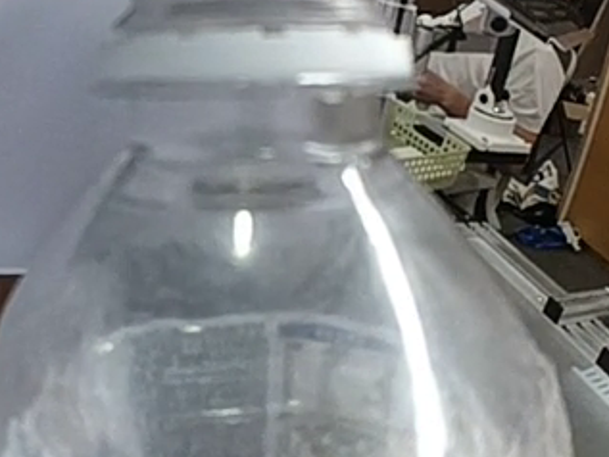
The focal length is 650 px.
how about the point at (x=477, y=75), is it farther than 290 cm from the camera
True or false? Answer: false
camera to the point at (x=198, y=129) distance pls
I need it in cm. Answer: 6.3 cm
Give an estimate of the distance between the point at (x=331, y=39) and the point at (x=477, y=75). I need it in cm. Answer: 141.7 cm
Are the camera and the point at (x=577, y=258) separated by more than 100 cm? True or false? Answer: true
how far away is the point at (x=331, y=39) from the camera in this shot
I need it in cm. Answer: 6.2 cm
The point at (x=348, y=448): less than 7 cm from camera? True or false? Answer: true
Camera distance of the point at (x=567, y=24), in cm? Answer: 80.9 cm
